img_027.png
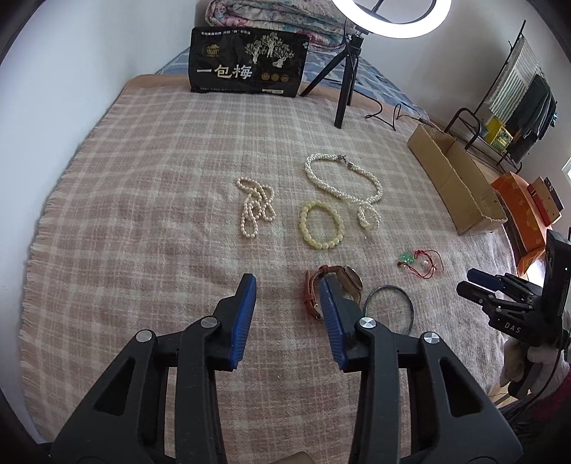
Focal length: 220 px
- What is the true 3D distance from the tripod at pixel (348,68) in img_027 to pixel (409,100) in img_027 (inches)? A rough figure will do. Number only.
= 26
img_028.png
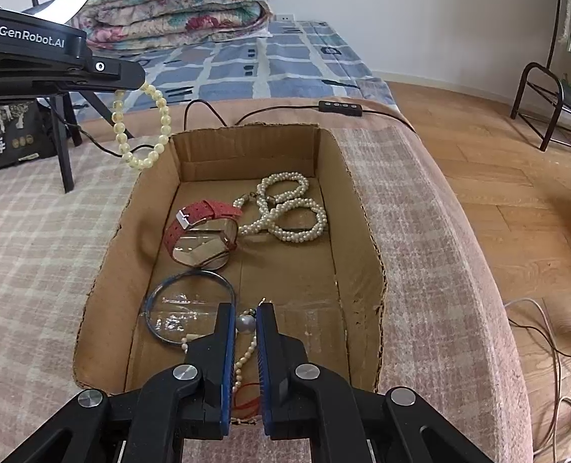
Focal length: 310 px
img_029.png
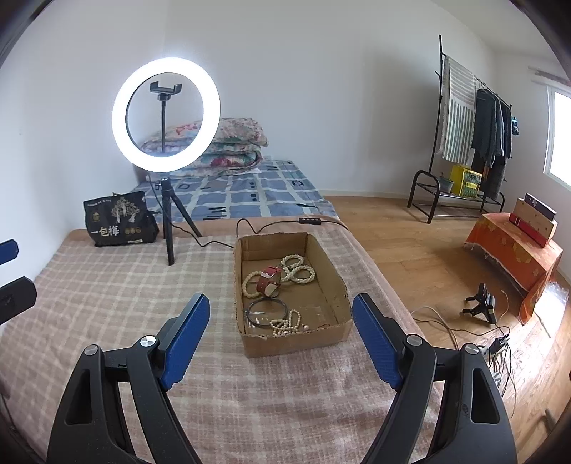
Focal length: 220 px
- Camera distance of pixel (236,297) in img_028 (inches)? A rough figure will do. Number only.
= 9
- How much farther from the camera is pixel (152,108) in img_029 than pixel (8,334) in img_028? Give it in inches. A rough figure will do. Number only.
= 37
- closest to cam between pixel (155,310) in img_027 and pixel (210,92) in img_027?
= pixel (155,310) in img_027
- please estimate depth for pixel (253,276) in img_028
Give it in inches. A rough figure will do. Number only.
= 10
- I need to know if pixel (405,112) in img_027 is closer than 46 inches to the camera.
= Yes
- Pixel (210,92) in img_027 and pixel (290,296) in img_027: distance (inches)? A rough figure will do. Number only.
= 16
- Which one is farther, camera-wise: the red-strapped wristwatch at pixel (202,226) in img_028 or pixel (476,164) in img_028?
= pixel (476,164) in img_028
